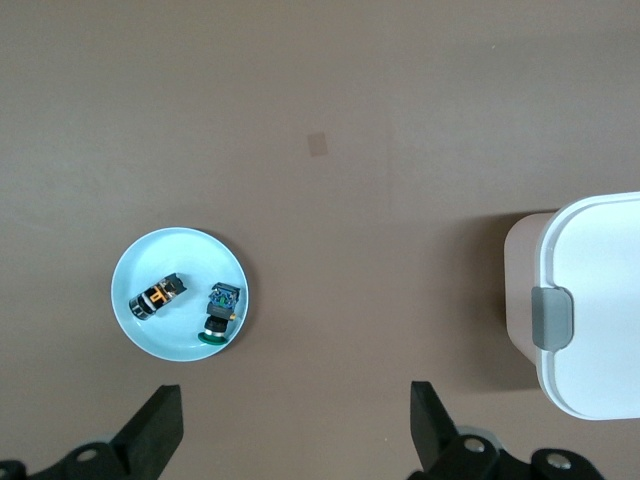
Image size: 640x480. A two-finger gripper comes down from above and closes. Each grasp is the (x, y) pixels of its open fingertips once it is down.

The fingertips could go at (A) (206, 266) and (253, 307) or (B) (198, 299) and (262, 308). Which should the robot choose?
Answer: B

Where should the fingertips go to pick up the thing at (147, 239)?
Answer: [[198, 318], [223, 355]]

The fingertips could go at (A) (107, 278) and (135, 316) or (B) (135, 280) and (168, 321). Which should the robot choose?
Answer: B

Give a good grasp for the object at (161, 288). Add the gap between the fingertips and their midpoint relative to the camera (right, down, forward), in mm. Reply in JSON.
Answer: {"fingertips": [[149, 280], [173, 309]], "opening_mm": 51, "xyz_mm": [-221, 69, 528]}

